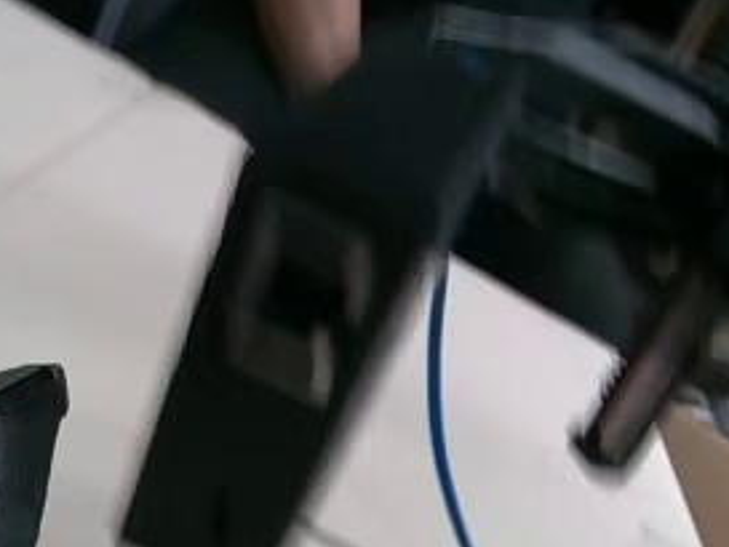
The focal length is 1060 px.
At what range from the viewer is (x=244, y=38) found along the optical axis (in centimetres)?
88.5

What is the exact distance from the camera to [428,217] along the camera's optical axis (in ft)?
0.286

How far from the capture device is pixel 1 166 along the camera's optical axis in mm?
466

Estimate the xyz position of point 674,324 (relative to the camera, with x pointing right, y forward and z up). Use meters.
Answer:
(0.053, 0.182, -0.009)

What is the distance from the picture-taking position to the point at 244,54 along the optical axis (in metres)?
0.879

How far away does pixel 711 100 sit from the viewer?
17.8cm

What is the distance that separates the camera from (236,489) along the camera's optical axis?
97 millimetres

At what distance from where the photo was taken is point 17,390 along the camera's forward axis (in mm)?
89

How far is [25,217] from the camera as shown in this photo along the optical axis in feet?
1.426

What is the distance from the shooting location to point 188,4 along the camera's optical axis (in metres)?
0.902
